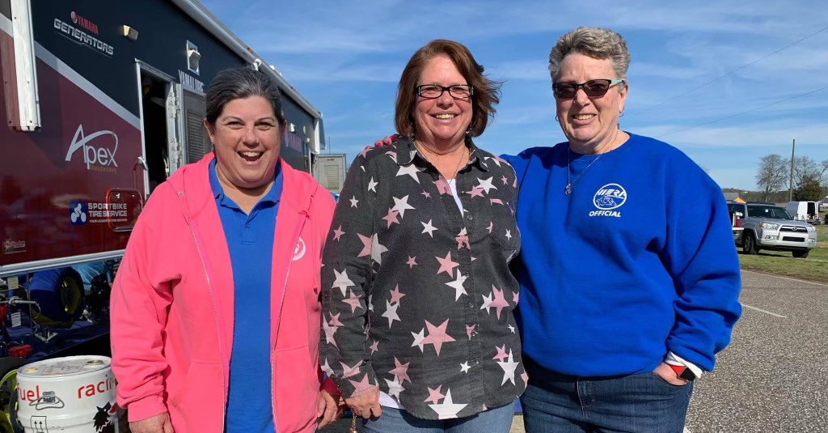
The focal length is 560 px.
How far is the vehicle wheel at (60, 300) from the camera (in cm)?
284.2
